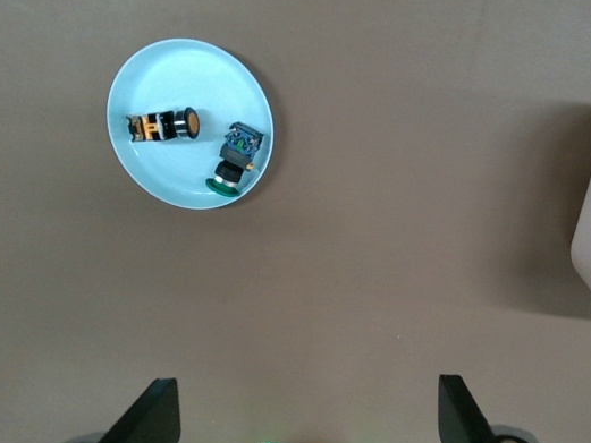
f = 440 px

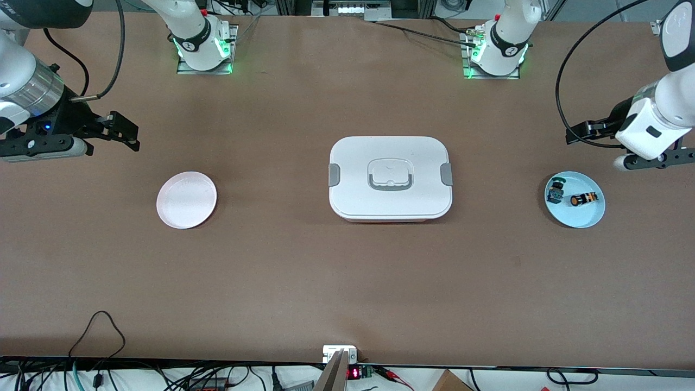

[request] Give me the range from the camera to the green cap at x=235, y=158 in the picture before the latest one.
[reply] 0.478 m.
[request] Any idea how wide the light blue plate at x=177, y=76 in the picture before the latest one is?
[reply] 0.183 m.
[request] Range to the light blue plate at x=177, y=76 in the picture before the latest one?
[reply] 0.479 m.
